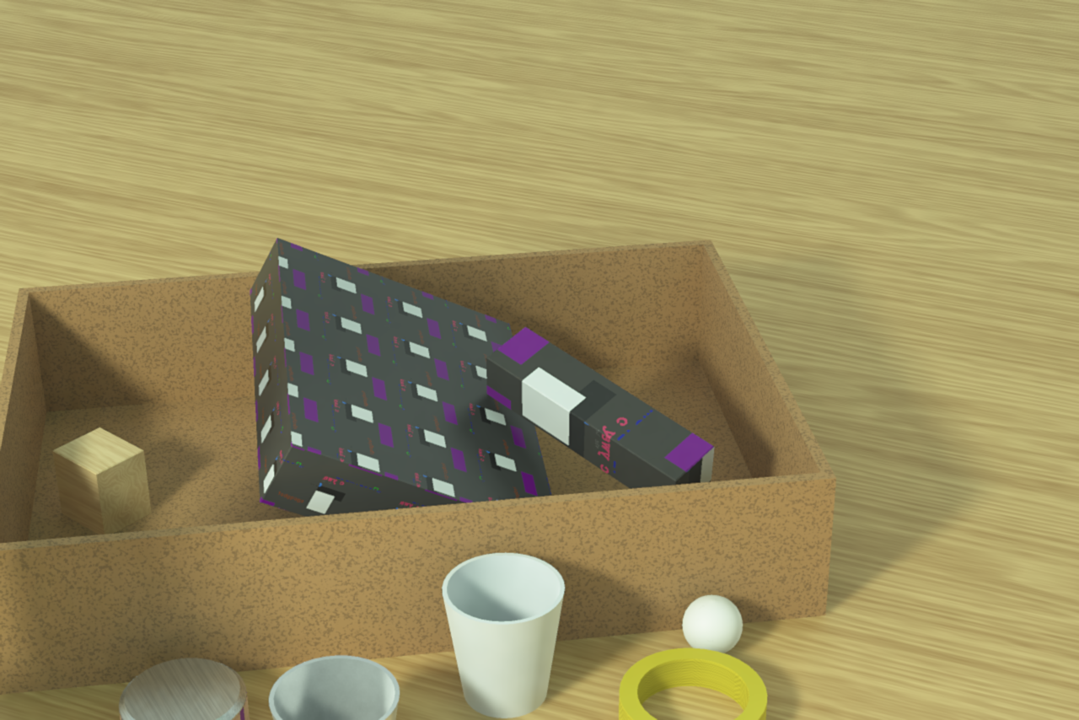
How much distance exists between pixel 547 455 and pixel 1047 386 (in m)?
0.46

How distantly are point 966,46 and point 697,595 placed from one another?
4.305ft

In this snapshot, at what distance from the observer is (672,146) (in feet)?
7.32

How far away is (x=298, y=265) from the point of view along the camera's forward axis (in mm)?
1547

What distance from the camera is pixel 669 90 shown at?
7.821 feet

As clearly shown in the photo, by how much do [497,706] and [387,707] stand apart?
0.325 ft

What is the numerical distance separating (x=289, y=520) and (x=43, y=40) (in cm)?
141.2

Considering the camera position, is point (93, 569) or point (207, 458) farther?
point (207, 458)

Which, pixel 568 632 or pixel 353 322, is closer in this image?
pixel 568 632

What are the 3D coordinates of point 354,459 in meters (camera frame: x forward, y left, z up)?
(1.360, 0.129, -0.070)

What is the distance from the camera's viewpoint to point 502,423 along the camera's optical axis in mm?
1504

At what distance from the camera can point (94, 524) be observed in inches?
60.41

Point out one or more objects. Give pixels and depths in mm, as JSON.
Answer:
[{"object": "box", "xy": [594, 416], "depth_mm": 1458}]

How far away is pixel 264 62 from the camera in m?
2.48

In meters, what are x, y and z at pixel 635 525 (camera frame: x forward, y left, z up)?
(1.379, -0.068, -0.117)

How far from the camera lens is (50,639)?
4.436 ft

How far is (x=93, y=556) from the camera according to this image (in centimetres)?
132.5

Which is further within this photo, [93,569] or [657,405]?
[657,405]
